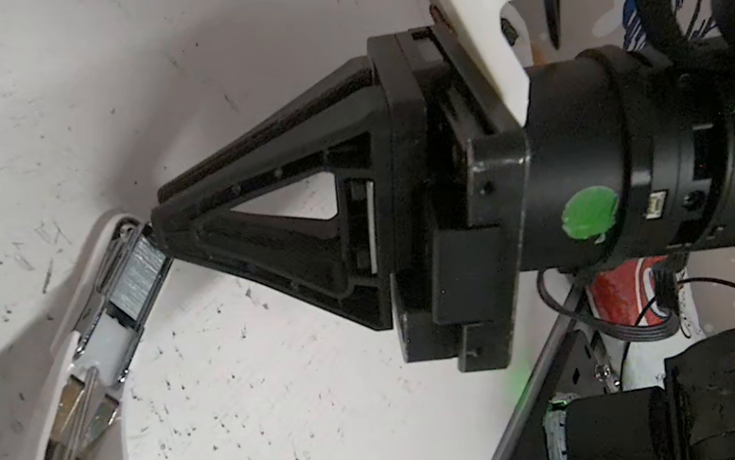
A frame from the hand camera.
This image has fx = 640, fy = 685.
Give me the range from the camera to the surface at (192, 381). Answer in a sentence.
Along the camera's viewing axis, the surface at (192, 381) is 0.220 metres out.

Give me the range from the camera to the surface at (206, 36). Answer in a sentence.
Along the camera's viewing axis, the surface at (206, 36) is 0.283 metres out.

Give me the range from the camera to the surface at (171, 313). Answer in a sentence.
Along the camera's viewing axis, the surface at (171, 313) is 0.223 metres out.

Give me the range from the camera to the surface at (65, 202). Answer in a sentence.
Along the camera's viewing axis, the surface at (65, 202) is 0.202 metres out.

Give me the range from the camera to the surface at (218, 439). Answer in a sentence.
Along the camera's viewing axis, the surface at (218, 439) is 0.222 metres out.

